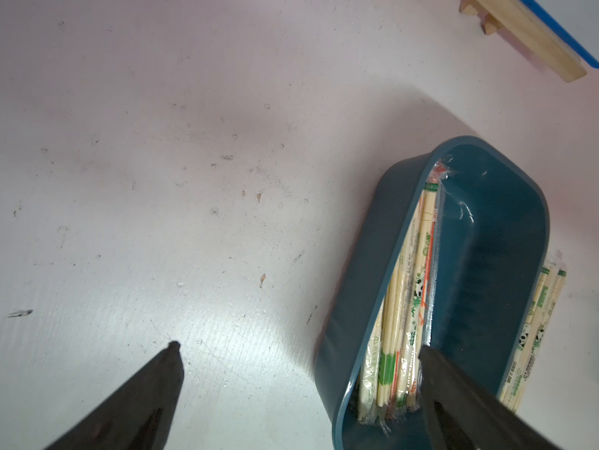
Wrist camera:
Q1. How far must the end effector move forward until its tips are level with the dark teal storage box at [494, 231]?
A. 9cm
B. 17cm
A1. B

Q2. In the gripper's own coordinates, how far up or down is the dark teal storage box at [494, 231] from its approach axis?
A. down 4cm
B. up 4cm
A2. A

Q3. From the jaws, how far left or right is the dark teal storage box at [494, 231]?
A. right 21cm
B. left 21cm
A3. A

